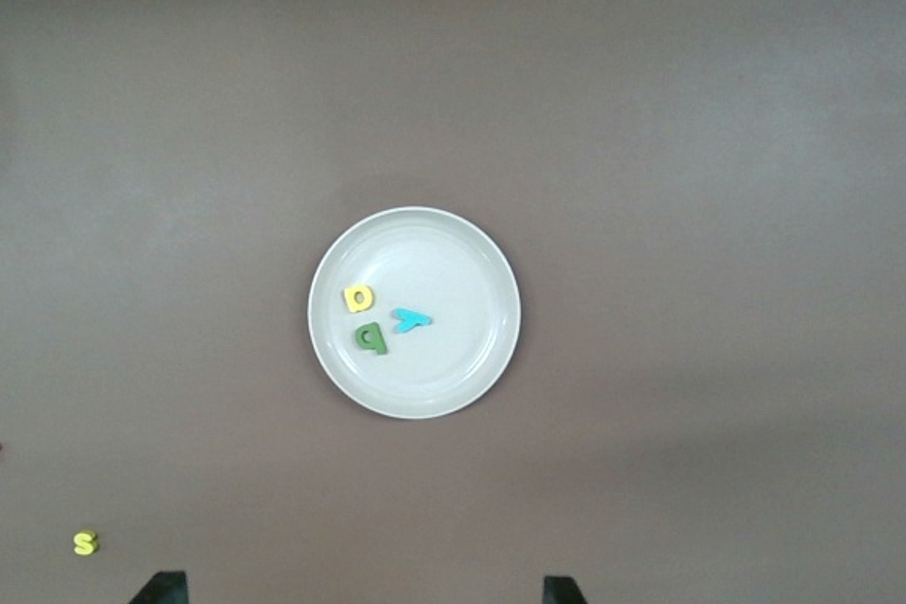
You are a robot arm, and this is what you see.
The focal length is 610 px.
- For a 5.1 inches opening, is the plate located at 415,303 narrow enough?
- No.
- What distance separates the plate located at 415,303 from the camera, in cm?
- Roughly 58.3 centimeters.
